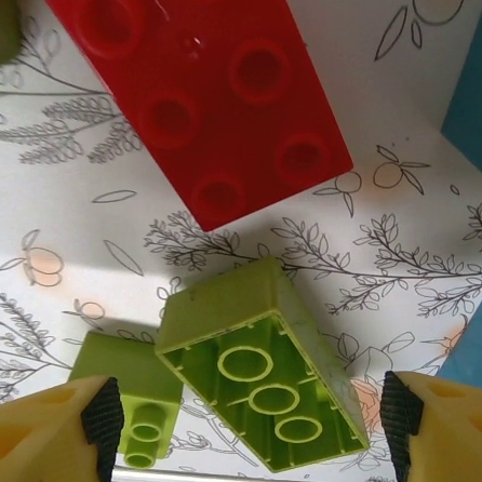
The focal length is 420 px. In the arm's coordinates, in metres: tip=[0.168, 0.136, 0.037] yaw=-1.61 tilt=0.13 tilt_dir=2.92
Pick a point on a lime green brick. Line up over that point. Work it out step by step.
Lime green brick: at (239, 337)
Where the gripper would land: (251, 361)
Gap right in the image ≈ -0.002 m
Gap up in the image ≈ 0.007 m
Image right, in the arm's axes = (cos(yaw), sin(yaw)) = (cos(-1.61), sin(-1.61)) = (-0.039, -0.999)
Image up, in the arm's axes = (-sin(yaw), cos(yaw)) = (0.999, -0.039)
Move = gap right × image right + gap up × image up = -0.002 × (-0.039, -0.999) + 0.007 × (0.999, -0.039) = (0.007, 0.002) m
New position = tip + move = (0.168, 0.136) + (0.007, 0.002) = (0.175, 0.138) m
Length of the move = √(0.007² + 0.002²) = 0.007 m
Lined up already (within 0.02 m)? 0.007 < 0.02, so yes
